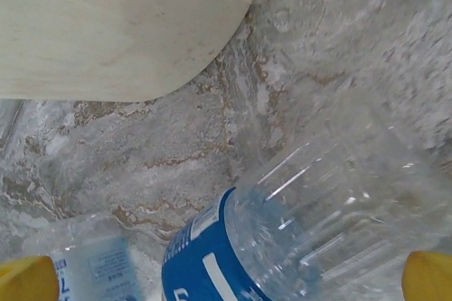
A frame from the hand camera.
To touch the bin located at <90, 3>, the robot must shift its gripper 5 cm to the left, 6 cm up and 7 cm forward.
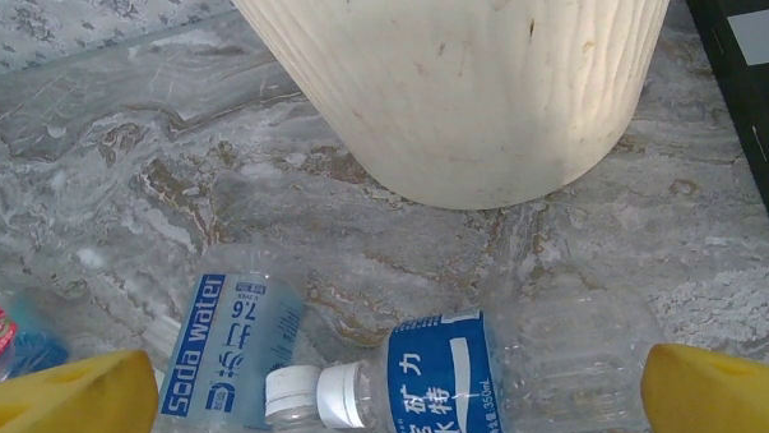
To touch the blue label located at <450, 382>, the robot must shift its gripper 2 cm to the right, 10 cm down and 9 cm forward.
